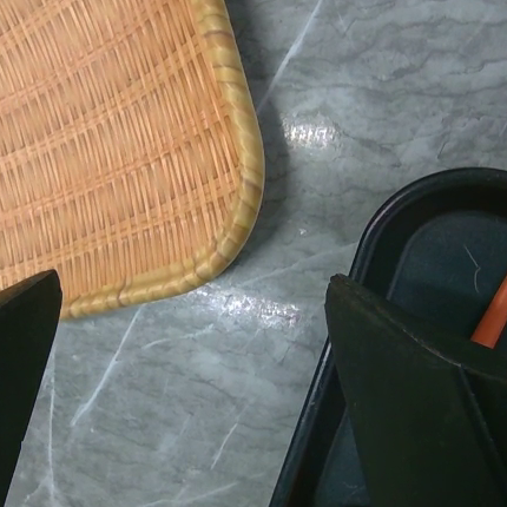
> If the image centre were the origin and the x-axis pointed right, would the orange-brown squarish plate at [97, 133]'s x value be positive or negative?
negative
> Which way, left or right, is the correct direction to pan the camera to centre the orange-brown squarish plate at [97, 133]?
left
